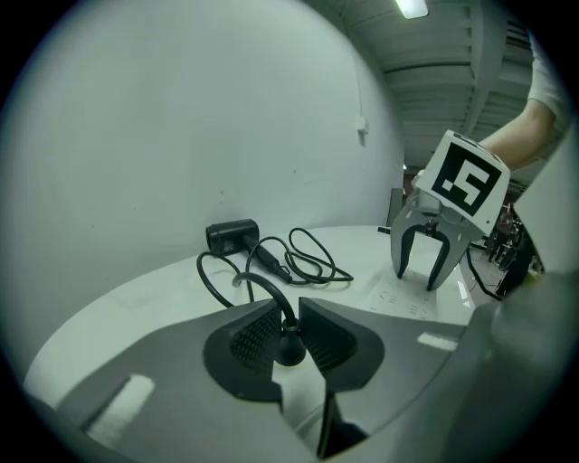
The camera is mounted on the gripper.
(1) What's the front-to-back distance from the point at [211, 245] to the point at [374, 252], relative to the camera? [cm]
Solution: 7.4 centimeters
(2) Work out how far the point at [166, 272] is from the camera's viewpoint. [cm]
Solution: 20.9 centimeters
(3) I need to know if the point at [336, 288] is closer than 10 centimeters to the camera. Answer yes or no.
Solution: no
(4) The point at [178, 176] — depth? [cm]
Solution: 24.4 centimeters
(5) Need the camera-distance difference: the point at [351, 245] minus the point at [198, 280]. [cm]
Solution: 18.8 centimeters
